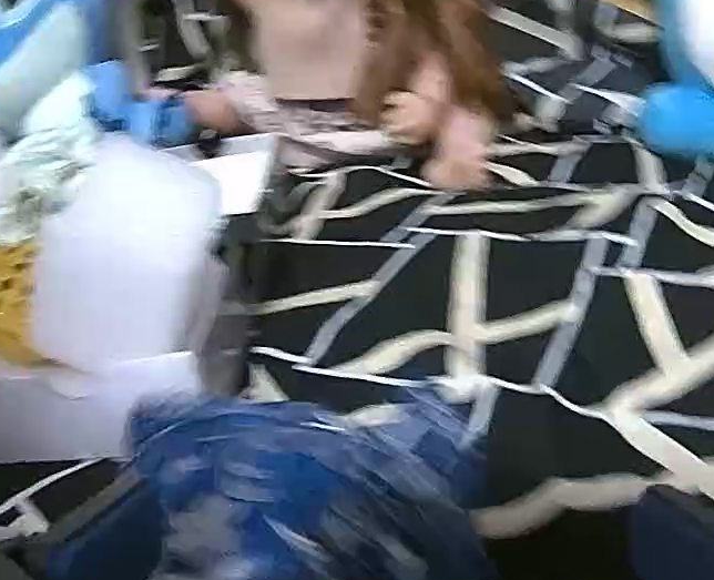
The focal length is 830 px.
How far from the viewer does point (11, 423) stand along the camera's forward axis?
24.1cm

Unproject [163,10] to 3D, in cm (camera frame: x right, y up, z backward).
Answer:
(-13.9, 19.8, -55.5)

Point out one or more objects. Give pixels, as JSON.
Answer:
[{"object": "blue floral pouch", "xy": [306, 505]}]

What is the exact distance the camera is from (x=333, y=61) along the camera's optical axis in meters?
0.47

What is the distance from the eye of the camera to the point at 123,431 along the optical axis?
24.1 cm

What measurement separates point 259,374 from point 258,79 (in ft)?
0.97

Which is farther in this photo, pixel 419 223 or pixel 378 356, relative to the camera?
pixel 419 223

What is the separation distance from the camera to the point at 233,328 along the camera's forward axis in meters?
0.28

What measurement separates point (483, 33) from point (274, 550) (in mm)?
334

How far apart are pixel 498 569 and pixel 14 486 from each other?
0.495 feet

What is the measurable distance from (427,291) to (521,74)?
9.34 inches

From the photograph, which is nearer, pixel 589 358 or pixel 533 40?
pixel 589 358

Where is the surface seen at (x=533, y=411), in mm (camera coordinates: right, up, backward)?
(52, -36, -239)

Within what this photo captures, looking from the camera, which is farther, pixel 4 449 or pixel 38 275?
pixel 38 275

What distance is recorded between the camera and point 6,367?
0.987 feet

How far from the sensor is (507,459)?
0.22 meters

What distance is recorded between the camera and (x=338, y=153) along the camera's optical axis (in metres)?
0.47

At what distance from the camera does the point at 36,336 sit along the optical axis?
0.881 ft
